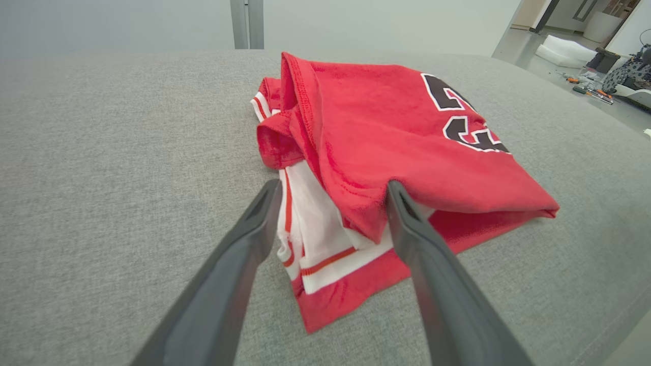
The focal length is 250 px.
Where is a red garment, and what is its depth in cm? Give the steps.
Location: (380, 126)
Opposite edges: (281, 65), (496, 235)
Size in the image = √((496 - 281)² + (235 - 65)²) = 274 px
Physical size ≈ 20.2 cm
Distance = focal length · physical size / size in the image = 250 · 20.2 / 274 = 18.4 cm
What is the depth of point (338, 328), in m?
0.13
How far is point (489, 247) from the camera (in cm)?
17.5
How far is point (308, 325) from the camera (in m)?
0.12
